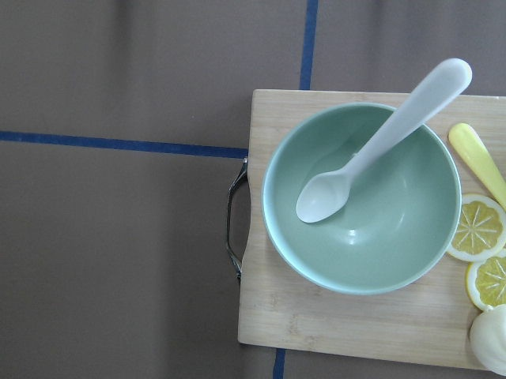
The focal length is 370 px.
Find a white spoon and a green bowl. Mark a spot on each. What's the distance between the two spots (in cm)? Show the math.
White spoon: pixel (326, 193), depth ≈ 29.6 cm
Green bowl: pixel (394, 228), depth ≈ 29.1 cm
Gap across the image ≈ 6.0 cm
Depth gap = 29.6 - 29.1 = 0.5 cm
Straight-line distance = sqrt(gap across the image^2 + depth gap^2) = sqrt(6.0^2 + 0.5^2) = 6.0 cm
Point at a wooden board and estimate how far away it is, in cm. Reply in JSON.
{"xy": [419, 323], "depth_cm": 32.8}
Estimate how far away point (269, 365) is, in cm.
35.6
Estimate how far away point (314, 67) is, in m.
0.34
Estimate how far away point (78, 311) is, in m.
0.38
